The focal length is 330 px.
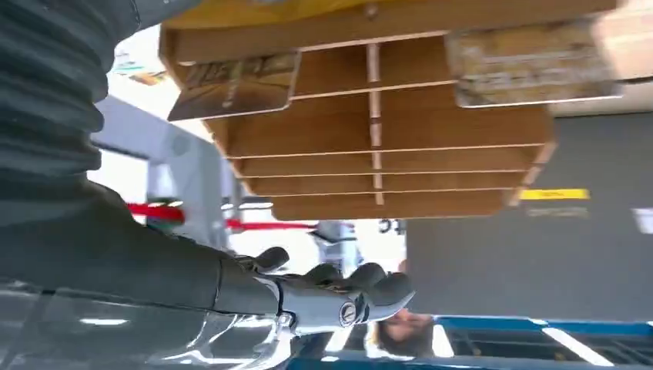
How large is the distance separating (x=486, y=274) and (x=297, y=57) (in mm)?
347

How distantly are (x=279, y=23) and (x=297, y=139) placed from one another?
82mm

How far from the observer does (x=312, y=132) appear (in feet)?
0.729

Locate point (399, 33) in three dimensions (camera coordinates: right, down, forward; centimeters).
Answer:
(3.0, -6.5, 14.0)

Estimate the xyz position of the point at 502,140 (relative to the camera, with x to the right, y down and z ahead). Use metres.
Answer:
(0.105, -0.028, 0.198)

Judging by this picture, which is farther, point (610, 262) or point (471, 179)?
point (610, 262)

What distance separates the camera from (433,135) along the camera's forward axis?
20.7cm

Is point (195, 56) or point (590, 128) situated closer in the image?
point (195, 56)

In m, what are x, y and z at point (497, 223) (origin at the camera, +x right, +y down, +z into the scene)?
(0.206, 0.044, 0.403)

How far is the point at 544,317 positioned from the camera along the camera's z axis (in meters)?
0.361

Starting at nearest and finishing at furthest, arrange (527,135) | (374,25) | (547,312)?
(374,25), (527,135), (547,312)

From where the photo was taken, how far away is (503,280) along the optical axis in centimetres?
38.0

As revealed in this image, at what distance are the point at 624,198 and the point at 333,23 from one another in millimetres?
428

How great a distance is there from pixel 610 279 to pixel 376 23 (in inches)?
15.78

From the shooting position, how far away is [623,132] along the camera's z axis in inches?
16.23

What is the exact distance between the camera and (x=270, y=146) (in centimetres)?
22.4

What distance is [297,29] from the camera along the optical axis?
0.494 ft

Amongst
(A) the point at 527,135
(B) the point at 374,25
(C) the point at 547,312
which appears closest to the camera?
(B) the point at 374,25

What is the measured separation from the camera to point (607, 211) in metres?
0.385

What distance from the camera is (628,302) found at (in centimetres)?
35.1

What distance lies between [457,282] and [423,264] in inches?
1.68

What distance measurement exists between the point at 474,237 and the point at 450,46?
1.049 ft

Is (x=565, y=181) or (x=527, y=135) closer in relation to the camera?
(x=527, y=135)
